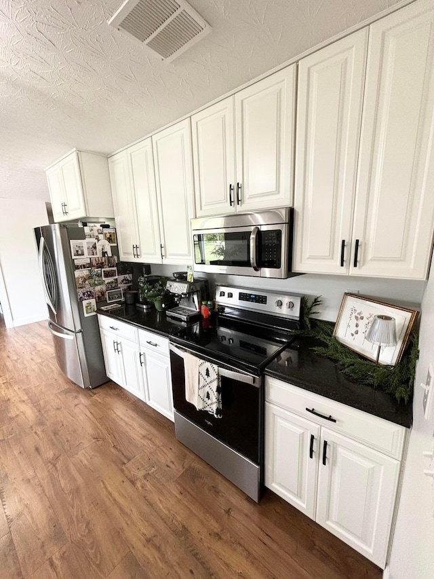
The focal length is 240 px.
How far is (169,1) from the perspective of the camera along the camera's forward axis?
0.87m

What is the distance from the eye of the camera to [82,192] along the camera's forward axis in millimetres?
2277

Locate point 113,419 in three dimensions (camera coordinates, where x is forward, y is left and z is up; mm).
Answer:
(2188, 960, -1202)

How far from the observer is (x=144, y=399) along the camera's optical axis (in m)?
2.21

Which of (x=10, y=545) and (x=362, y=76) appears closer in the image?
(x=362, y=76)

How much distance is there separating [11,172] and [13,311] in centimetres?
316

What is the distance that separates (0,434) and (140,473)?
1.43 meters

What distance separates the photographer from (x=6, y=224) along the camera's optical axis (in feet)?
14.7

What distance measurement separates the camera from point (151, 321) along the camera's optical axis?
80.2 inches

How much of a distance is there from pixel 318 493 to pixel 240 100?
2211 mm

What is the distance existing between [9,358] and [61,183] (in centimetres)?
275

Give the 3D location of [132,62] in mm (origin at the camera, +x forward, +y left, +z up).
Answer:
(1175, 421, 1129)

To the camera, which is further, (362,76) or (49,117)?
(49,117)

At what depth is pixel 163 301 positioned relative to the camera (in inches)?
88.2

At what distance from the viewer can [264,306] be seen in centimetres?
180

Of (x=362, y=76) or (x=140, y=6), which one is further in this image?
(x=362, y=76)

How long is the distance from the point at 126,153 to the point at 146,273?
1.23 m

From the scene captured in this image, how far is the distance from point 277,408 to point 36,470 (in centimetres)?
184

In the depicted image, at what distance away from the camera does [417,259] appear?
1024 millimetres

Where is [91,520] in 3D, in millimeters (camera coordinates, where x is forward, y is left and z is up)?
(1394, 744, -1363)

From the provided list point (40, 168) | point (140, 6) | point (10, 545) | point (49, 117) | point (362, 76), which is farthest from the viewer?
point (40, 168)

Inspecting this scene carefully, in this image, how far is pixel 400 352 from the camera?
112cm

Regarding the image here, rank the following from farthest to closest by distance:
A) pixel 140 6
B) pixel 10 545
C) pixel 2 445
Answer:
pixel 2 445 > pixel 10 545 > pixel 140 6
